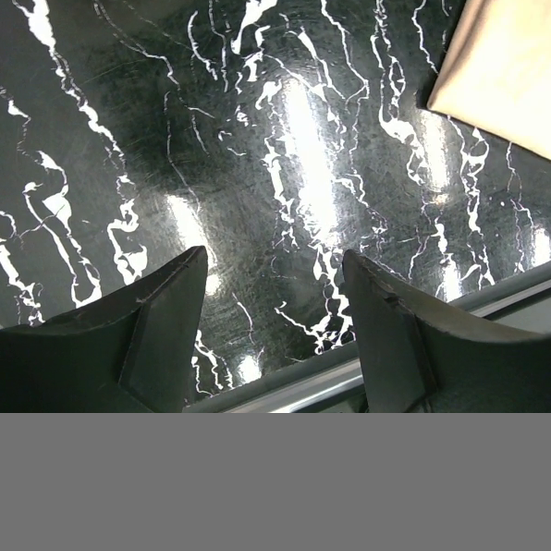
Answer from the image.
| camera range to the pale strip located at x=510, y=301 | 35.6 cm |
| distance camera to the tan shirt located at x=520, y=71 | 26.2 cm |
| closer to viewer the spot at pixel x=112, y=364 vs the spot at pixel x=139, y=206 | the spot at pixel x=112, y=364 |
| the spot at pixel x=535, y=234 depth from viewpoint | 33.4 cm |
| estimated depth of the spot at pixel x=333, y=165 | 26.9 cm |
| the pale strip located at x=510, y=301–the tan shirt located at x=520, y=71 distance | 22.5 cm |
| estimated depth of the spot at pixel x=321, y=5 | 23.5 cm |
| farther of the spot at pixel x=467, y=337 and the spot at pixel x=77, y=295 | the spot at pixel x=77, y=295 |
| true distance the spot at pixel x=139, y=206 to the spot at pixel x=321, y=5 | 18.0 cm |
